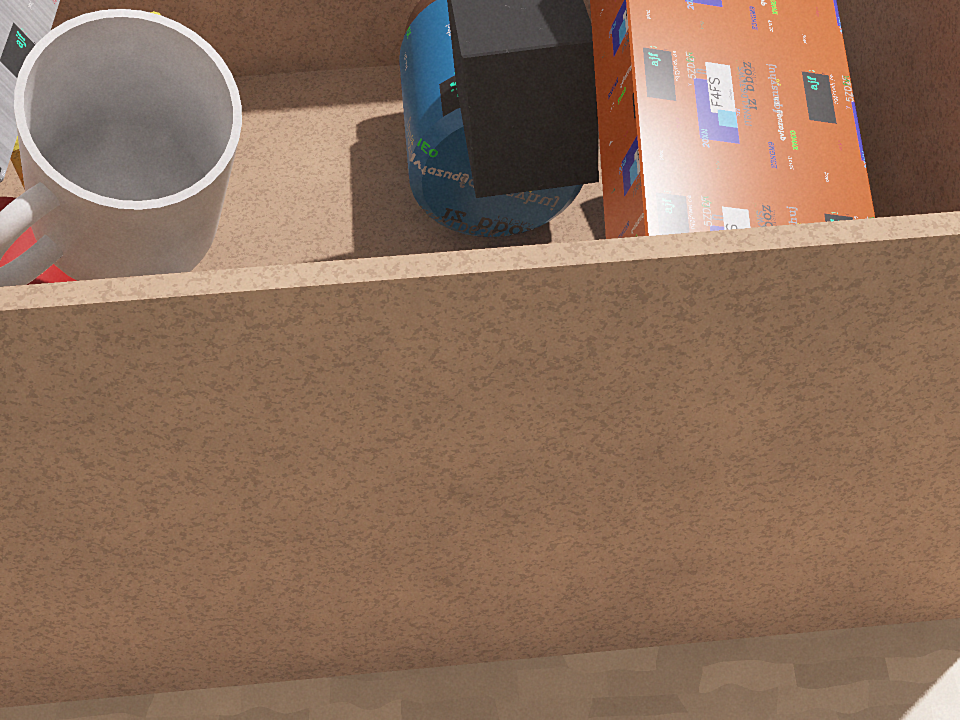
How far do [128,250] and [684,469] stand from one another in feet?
0.690

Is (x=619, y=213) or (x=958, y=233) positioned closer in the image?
(x=958, y=233)

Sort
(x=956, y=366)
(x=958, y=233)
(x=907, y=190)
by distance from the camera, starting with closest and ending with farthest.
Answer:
(x=958, y=233) < (x=956, y=366) < (x=907, y=190)

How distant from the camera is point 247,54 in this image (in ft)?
2.397

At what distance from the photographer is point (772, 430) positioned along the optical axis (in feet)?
1.292

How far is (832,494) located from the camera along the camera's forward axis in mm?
425

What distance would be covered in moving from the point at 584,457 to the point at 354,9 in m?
0.408

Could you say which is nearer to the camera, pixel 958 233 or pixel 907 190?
pixel 958 233

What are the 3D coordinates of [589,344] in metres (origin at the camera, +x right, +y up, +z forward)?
(0.031, 0.004, 0.354)

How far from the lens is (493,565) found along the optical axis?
17.32 inches

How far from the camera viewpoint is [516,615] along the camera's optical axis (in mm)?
469

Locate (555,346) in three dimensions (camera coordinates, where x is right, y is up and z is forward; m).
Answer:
(0.021, 0.004, 0.353)

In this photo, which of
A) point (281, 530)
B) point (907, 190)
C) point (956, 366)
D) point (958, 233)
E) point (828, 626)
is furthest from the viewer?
point (907, 190)

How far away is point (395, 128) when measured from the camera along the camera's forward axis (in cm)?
70.7

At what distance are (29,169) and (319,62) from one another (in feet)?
1.121

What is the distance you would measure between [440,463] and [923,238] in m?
0.157

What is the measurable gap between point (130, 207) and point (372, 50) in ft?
1.165

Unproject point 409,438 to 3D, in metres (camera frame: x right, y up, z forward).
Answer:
(-0.021, -0.024, 0.380)

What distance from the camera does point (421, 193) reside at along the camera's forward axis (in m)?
0.614

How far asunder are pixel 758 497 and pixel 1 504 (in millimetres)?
245

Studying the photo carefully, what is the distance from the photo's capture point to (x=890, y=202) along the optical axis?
1.845 ft

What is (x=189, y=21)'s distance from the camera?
2.330 feet

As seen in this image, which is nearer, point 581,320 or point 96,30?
point 581,320
